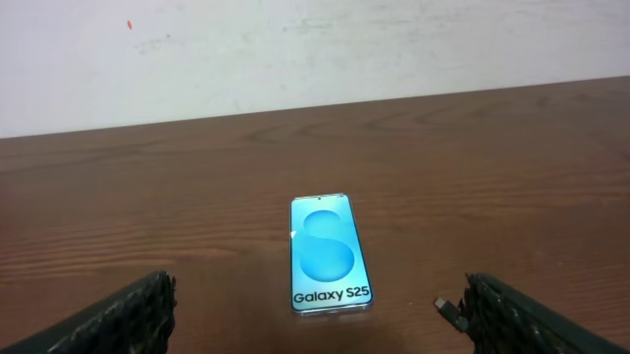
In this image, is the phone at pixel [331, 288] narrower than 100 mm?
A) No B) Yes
B) Yes

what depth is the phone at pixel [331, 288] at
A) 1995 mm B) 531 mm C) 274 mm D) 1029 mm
C) 274 mm

